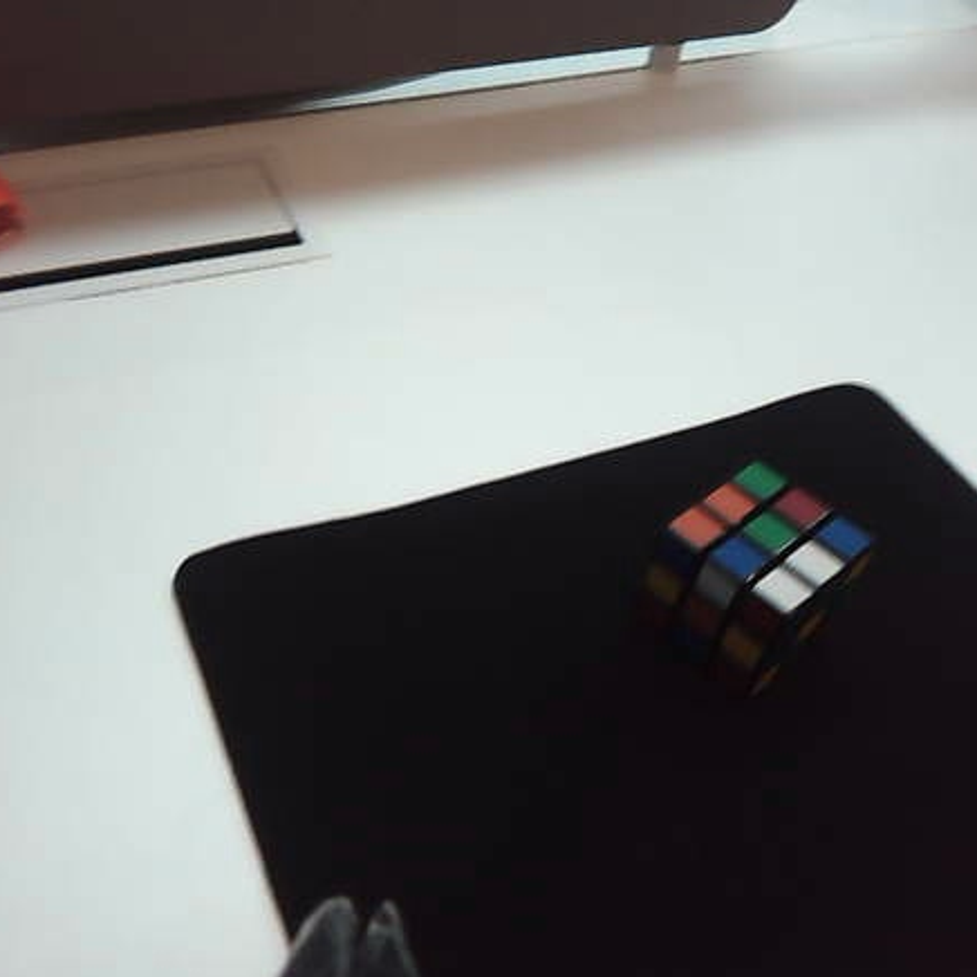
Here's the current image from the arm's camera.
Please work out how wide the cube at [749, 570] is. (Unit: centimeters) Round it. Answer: ~7 cm
